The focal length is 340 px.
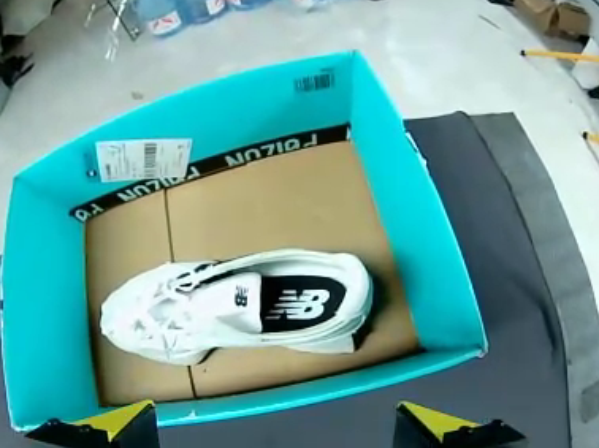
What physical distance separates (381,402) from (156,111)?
1.237ft

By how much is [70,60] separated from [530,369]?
10.524 ft

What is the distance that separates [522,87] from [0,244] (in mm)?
3174

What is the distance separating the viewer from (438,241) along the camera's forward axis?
23.2 cm

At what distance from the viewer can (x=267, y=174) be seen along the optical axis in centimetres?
41.4

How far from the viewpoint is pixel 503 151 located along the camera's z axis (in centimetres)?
41.5

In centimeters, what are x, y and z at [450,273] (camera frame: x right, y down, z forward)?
(10.9, 3.1, 21.9)

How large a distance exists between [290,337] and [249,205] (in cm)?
19.3

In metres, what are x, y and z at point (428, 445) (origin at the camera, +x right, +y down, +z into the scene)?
(0.039, 0.061, 0.074)

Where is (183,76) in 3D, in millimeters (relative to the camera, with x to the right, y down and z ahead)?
(-627, -859, 1675)

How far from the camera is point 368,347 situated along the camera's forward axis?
0.323 meters

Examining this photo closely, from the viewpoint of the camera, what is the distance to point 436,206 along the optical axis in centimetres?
22.4

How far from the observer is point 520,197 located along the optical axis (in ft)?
1.264

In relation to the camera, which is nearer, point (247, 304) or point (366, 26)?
point (247, 304)

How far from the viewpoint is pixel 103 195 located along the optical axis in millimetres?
384

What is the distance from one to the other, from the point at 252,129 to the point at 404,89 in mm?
1374

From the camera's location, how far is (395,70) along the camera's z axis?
1543mm

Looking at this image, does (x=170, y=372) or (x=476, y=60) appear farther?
(x=476, y=60)

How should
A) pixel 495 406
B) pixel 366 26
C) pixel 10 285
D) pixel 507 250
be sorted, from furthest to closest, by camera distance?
pixel 366 26 > pixel 507 250 > pixel 495 406 > pixel 10 285

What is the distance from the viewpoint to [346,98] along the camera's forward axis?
34.9 cm

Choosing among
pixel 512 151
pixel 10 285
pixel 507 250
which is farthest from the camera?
pixel 512 151

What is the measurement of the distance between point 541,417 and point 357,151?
0.404 metres

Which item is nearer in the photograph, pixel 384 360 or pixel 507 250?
pixel 384 360
